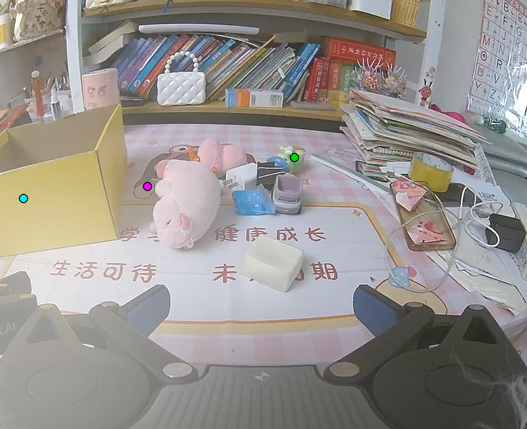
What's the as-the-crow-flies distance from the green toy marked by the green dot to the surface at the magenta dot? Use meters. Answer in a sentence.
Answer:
The 3D distance between the green toy marked by the green dot and the surface at the magenta dot comes to 0.245 meters.
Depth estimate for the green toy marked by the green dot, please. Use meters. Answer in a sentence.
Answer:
The camera is separated from the green toy marked by the green dot by 0.471 meters.
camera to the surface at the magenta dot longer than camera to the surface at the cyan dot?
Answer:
Yep.
